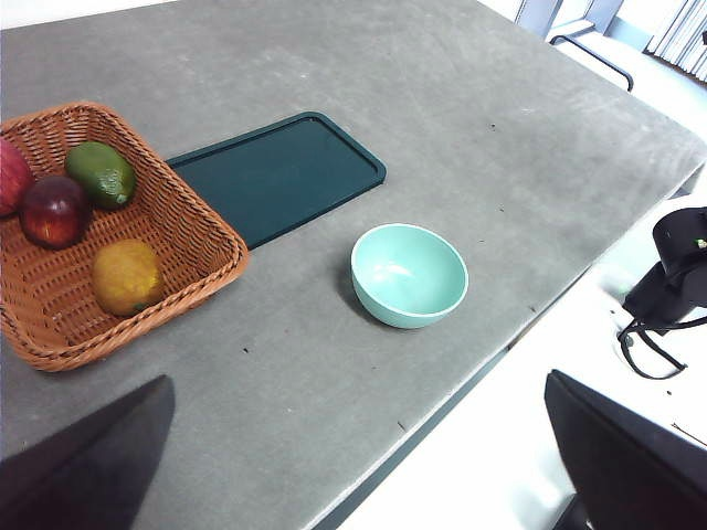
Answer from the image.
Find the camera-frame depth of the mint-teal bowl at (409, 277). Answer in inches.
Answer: 21
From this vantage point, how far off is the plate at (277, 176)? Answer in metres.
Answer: 0.62
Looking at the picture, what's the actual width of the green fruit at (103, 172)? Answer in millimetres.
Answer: 50
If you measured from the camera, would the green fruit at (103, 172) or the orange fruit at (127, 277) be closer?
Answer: orange fruit
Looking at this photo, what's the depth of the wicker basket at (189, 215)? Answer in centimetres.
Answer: 49
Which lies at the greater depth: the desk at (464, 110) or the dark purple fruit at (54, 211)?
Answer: desk
